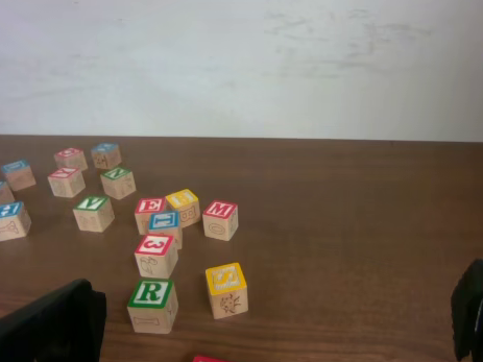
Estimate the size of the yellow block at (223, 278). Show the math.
Actual size ≈ 3.0 cm
Opposite edges: (207, 283), (242, 274)
Size in the image = √((242 − 207)² + (283 − 274)²) = 36 px
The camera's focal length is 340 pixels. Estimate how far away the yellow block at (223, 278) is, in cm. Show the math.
Depth = focal length × actual size ÷ size in the image = 340 × 3.0 ÷ 36 = 28.3 cm
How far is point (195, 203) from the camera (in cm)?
39.5
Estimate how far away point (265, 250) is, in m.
0.362
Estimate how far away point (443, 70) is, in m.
0.546
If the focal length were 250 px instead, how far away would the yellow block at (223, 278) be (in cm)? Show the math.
Depth = focal length × actual size ÷ size in the image = 250 × 3.0 ÷ 36 = 20.8 cm
